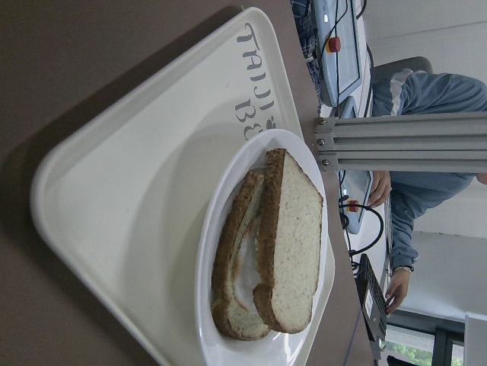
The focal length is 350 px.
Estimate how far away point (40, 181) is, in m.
0.157
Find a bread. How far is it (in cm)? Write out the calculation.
Pixel: (290, 232)
Endpoints: (282, 331), (295, 161)
Apparent span = √((295 − 282)² + (331 − 161)²) = 170 px
Physical span ≈ 13.5 cm
Distance from the camera = focal length × physical span / apparent span = 350 × 13.5 / 170 = 27.8 cm
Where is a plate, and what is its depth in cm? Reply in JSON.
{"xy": [268, 351], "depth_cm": 34.1}
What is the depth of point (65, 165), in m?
0.176
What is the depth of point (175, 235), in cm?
24.8
